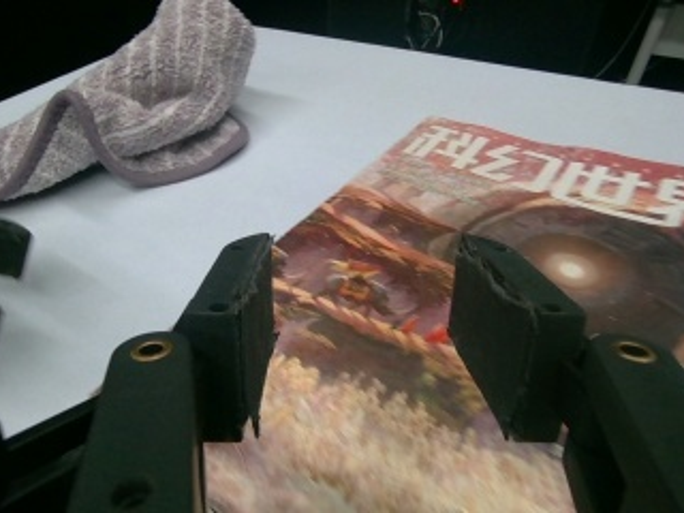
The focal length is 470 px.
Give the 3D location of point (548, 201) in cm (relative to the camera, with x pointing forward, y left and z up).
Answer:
(25.1, -11.0, 2.9)

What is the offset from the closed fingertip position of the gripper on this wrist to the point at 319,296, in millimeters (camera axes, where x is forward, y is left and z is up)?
(83, 14, -10)

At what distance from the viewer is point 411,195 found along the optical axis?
25.5 centimetres

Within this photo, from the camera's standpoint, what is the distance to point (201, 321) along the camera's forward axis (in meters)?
0.071

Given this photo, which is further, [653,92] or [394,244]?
[653,92]

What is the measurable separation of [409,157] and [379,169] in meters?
0.025

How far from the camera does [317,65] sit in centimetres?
40.7

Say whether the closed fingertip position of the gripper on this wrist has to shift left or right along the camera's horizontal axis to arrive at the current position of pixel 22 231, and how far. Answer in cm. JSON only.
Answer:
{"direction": "left", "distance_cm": 13.4}

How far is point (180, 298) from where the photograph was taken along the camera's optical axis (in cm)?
20.6

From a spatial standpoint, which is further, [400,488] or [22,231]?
[22,231]

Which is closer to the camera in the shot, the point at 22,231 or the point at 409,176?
the point at 22,231

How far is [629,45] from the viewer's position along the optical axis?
1471 millimetres

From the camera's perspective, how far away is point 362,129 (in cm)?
31.8

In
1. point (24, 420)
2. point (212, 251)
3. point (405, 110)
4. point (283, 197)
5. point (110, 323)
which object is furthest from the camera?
point (405, 110)

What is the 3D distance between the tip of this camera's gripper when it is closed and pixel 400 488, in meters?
0.068

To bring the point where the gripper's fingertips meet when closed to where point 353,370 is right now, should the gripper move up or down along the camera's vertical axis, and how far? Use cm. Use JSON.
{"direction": "down", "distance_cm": 3.5}

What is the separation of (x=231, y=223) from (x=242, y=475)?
137 millimetres

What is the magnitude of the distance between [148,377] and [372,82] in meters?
0.357

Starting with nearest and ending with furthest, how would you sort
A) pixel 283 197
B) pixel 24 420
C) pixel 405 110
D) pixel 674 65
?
pixel 24 420 → pixel 283 197 → pixel 405 110 → pixel 674 65

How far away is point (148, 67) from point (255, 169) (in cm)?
8.4

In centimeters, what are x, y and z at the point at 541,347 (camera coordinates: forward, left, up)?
(7.3, -3.1, -1.4)

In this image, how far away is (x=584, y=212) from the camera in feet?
0.801

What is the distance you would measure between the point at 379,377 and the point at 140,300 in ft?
0.373

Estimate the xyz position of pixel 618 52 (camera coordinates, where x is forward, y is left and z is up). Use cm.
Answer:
(148.9, -87.5, 64.6)

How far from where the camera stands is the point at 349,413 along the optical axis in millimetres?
156

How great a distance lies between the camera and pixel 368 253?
215 millimetres

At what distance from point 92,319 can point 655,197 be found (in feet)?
0.943
